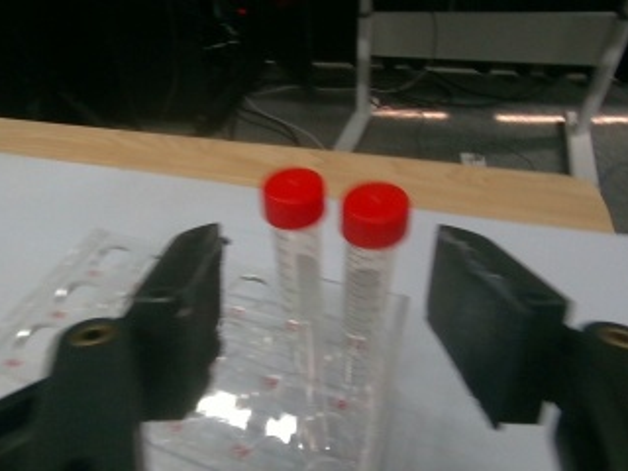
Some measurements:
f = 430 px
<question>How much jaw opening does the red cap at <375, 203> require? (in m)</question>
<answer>0.018 metres</answer>
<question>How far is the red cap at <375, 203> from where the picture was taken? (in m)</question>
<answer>0.125 metres</answer>
